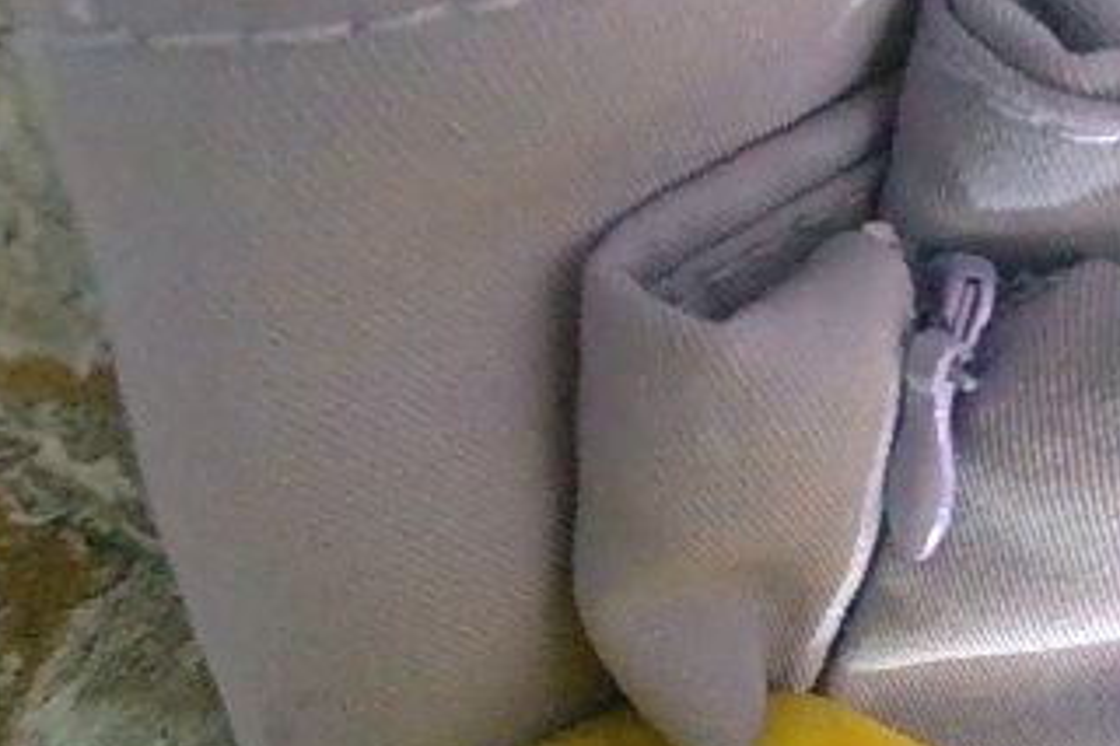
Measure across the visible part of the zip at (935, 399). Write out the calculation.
Actual size ≈ 1.7 cm
Edges: (905, 557), (964, 254)
Size in pixels = √((964 − 905)² + (557 − 254)²) = 309 px
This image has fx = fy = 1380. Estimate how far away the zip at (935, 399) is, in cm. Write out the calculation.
Depth = focal length × actual size ÷ size in pixels = 1380 × 1.7 ÷ 309 = 7.6 cm
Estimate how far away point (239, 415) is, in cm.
6.2
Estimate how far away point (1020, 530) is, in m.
0.075
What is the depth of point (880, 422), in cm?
6.9
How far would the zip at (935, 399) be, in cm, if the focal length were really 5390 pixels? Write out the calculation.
Depth = focal length × actual size ÷ size in pixels = 5390 × 1.7 ÷ 309 = 29.7 cm
